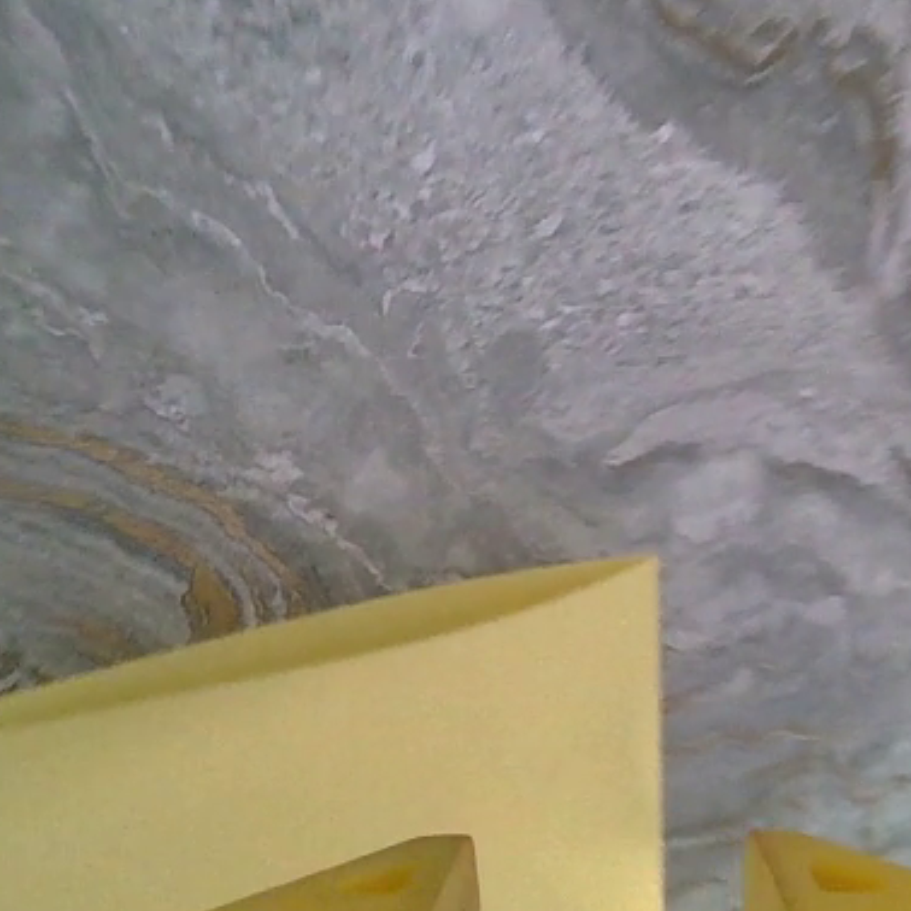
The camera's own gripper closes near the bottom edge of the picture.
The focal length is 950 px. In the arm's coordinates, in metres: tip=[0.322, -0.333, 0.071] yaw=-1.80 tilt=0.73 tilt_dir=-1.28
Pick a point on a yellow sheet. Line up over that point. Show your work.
Yellow sheet: at (143, 794)
Going straight down, the gripper lands at: (375, 743)
Error right in the image ≈ -0.032 m
Error up in the image ≈ 0.000 m
Image right, in the arm's axes = (cos(yaw), sin(yaw)) = (cos(-1.80), sin(-1.80)) = (-0.227, -0.974)
Image up, in the arm's axes = (-sin(yaw), cos(yaw)) = (0.974, -0.227)
Move = error right × image right + error up × image up = -0.032 × (-0.227, -0.974) + 0.000 × (0.974, -0.227) = (0.007, 0.031) m
New position = tip + move = (0.322, -0.333) + (0.007, 0.031) = (0.329, -0.302) m
Distance to move = √(0.007² + 0.031²) = 0.032 m
Lined up before the move (within 0.02 m)? 0.032 ≥ 0.02, so no
